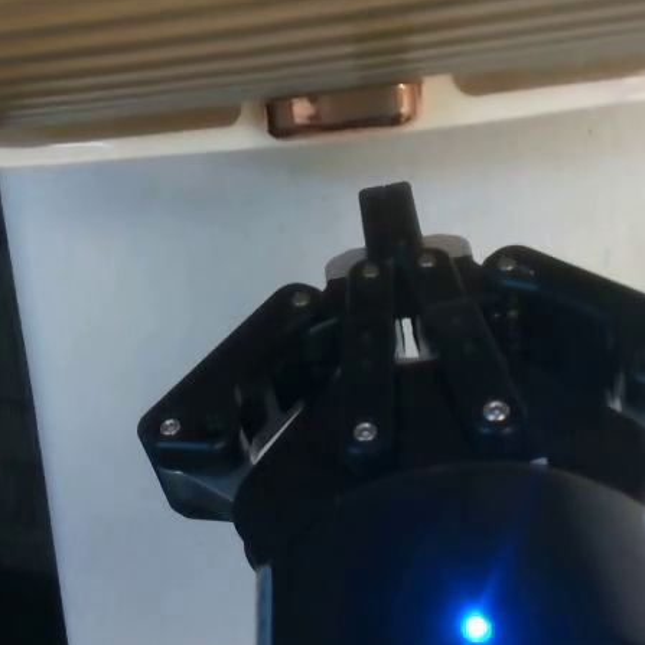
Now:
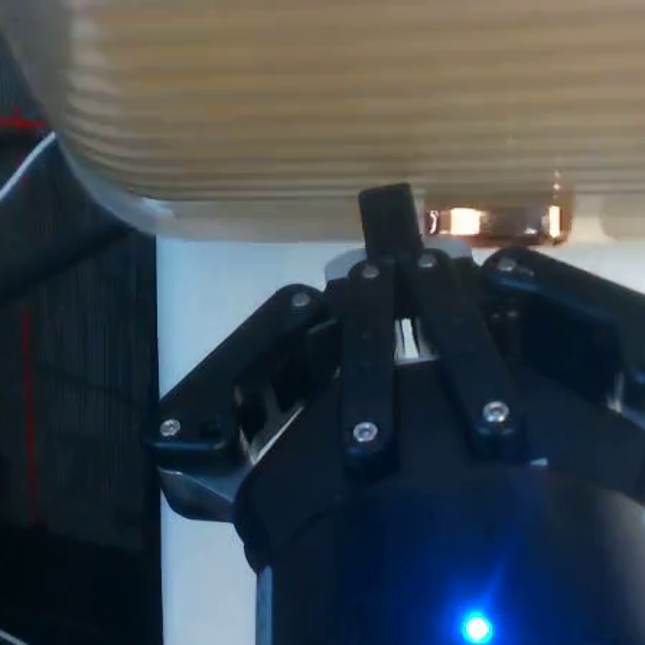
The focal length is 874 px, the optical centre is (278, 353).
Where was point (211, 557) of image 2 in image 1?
[115, 575]
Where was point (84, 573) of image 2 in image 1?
[42, 606]
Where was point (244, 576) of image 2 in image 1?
[155, 593]
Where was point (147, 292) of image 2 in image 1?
hidden
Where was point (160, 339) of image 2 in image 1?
[23, 325]
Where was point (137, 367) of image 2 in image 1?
hidden
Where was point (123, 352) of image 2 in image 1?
hidden
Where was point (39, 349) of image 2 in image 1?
out of view
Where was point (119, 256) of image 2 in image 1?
hidden
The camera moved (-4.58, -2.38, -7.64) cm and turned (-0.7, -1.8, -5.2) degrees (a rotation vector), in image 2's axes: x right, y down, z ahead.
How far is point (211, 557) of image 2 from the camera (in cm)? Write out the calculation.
Match in image 1: (115, 575)
Lens distortion: small
With the camera's turn undone = (115, 575) rotated by (0.7, 1.8, 5.2) degrees = (125, 548)
Disparity in x = 125 - 211 = -86 px
Pixels from centre = 125 - 278 = -153 px
Depth = (focal length * move right - pixels from centre * move ahead) / disparity = (874 * (-4.58) - (-153) * (-7.64)) / (-86) = (-4002.92 - 1168.92) / (-86) = -5171.84 / (-86) = 60.1 cm
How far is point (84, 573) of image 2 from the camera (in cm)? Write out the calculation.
Match in image 1: (42, 606)
Lens distortion: small
With the camera's turn undone = (42, 606) rotated by (0.7, 1.8, 5.2) degrees = (51, 572)
Disparity in x = 51 - 84 = -33 px
Pixels from centre = 51 - 278 = -227 px
Depth = (focal length * move right - pixels from centre * move ahead) / disparity = (874 * (-4.58) - (-227) * (-7.64)) / (-33) = (-4002.92 - 1734.28) / (-33) = -5737.2 / (-33) = 173.9 cm
